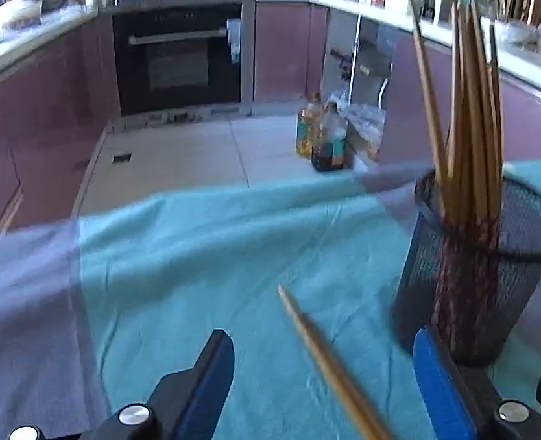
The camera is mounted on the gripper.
the spot at pixel (464, 383) depth estimate (centimeters):
8
the spot at pixel (530, 346) depth estimate (centimeters):
22
the spot at pixel (261, 180) depth estimate (centimeters):
190
